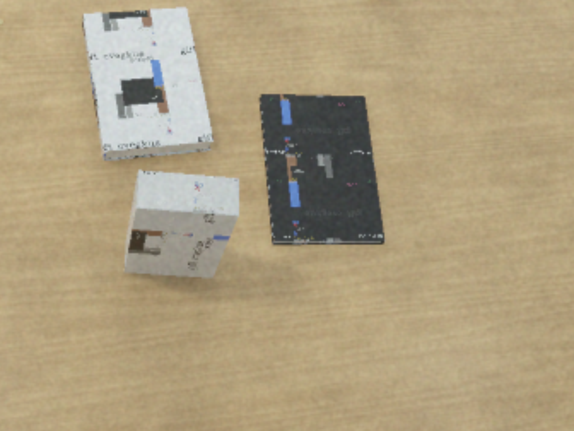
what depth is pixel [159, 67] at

112.5 centimeters.

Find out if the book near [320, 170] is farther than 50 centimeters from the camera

Yes.

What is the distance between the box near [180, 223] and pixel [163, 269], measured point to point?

12.3 centimeters.

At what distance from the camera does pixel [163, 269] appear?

103.8 centimeters.

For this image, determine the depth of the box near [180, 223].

92.9 centimeters.

